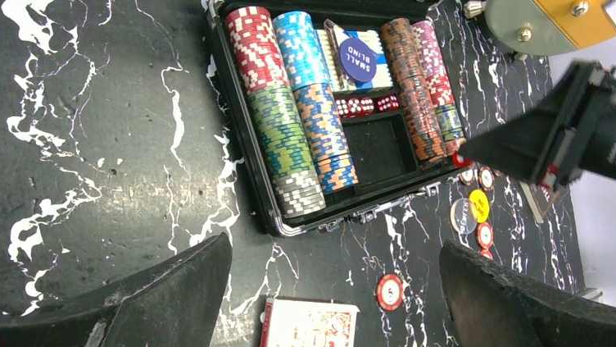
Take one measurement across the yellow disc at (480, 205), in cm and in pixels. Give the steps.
Actual span ≈ 4.8 cm
Opposite edges: (475, 189), (485, 220)
Apparent span = √((485 − 475)² + (220 − 189)²) = 33 px
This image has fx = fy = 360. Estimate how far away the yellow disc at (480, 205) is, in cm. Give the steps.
Depth = focal length × actual span / apparent span = 360 × 4.8 / 33 = 52.4 cm
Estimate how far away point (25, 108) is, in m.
0.233
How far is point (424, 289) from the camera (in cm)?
43.8
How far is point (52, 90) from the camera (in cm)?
24.2
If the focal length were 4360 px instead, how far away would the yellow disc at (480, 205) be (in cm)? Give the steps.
Depth = focal length × actual span / apparent span = 4360 × 4.8 / 33 = 634.2 cm
